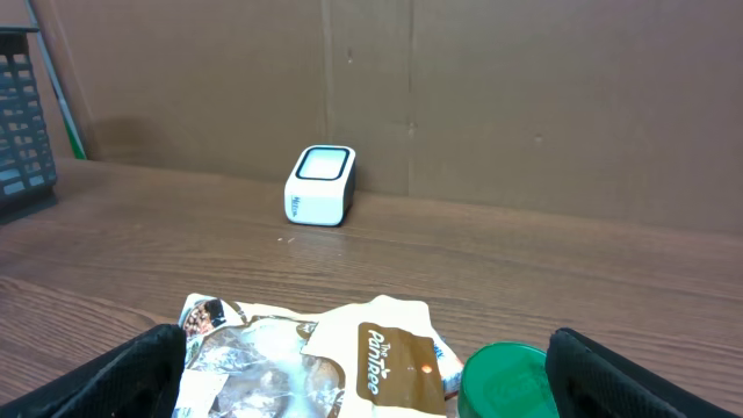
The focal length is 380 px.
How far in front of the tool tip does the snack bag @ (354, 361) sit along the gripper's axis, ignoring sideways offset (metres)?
around 0.132 metres

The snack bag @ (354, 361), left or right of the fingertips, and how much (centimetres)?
left: 1.1 centimetres

